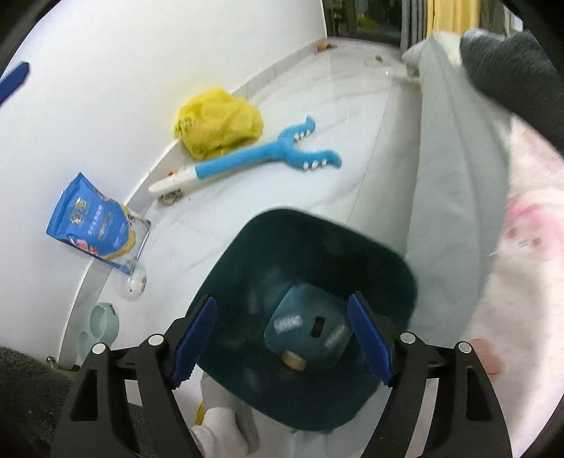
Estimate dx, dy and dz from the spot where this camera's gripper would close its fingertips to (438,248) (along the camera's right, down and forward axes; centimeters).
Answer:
(15.2, -2.6, 4.2)

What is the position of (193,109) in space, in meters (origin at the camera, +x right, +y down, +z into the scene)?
(-0.339, -0.495, 0.679)

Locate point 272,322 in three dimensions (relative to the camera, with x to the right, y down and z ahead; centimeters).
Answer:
(-2.0, 19.3, 46.8)

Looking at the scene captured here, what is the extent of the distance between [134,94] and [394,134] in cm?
96.7

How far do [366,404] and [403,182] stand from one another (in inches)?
24.29

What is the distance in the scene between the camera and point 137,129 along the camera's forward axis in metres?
0.581

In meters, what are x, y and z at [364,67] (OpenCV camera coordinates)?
(0.547, -1.124, 1.021)

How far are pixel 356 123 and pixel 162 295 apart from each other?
3.038 feet

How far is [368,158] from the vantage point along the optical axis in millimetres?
646

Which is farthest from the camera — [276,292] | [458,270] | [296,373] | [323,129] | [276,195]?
[323,129]

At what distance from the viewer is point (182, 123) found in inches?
26.06

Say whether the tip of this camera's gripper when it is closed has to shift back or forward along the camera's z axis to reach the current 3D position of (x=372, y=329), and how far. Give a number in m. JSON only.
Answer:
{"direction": "back", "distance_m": 0.048}

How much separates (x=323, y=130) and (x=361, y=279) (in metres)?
0.638

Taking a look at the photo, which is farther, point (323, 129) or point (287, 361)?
point (323, 129)

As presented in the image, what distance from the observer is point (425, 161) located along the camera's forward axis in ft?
1.024

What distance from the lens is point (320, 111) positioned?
2.667 ft

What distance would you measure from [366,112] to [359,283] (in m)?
0.791

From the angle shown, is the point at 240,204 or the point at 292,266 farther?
the point at 240,204

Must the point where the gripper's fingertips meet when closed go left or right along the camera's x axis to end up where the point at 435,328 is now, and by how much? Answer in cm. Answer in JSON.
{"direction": "right", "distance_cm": 11.6}

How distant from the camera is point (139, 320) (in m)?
0.540

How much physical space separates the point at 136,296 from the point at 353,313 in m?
0.712

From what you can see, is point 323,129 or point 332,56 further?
point 332,56

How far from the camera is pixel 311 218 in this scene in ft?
0.840

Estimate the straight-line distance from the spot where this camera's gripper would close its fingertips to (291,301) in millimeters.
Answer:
371

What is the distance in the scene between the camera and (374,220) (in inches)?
21.37

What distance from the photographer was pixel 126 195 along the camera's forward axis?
64.7cm

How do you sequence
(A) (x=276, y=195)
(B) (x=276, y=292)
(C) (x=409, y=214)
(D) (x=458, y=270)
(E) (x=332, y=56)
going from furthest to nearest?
(E) (x=332, y=56), (A) (x=276, y=195), (C) (x=409, y=214), (B) (x=276, y=292), (D) (x=458, y=270)
